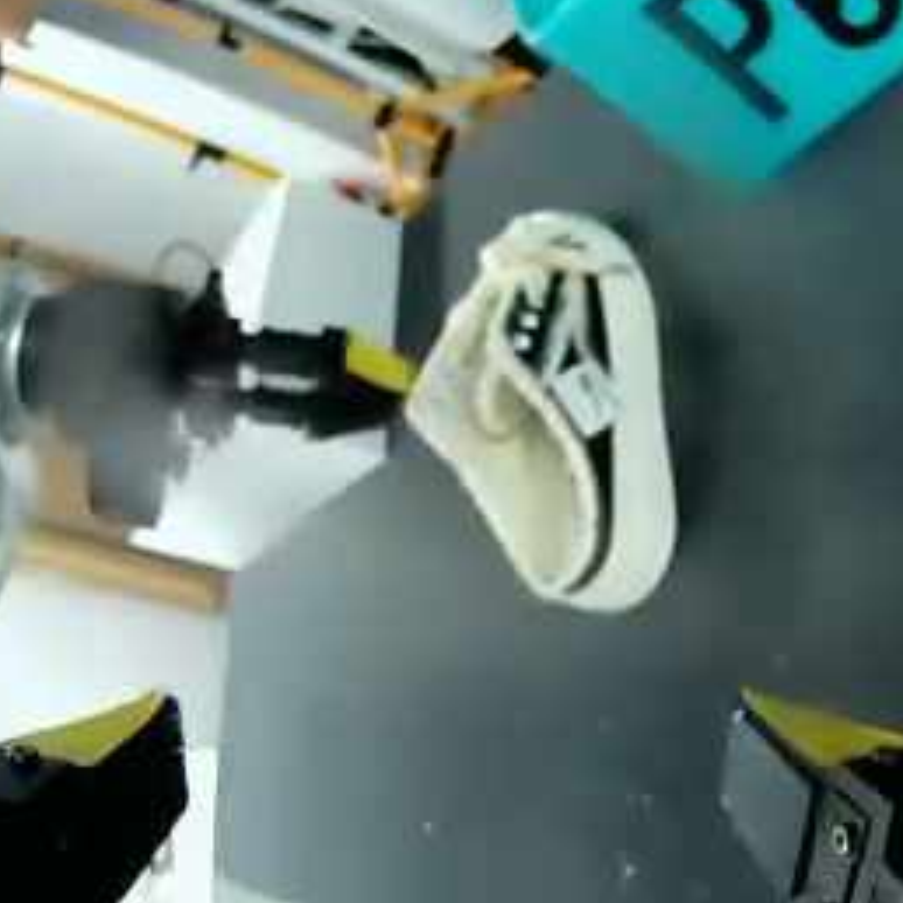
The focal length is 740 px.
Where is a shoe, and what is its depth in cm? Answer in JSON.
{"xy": [540, 379], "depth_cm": 35.7}
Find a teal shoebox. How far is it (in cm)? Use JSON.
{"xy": [764, 22], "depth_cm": 28.3}
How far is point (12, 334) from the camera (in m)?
0.300
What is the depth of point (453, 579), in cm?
50.8
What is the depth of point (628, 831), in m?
0.319
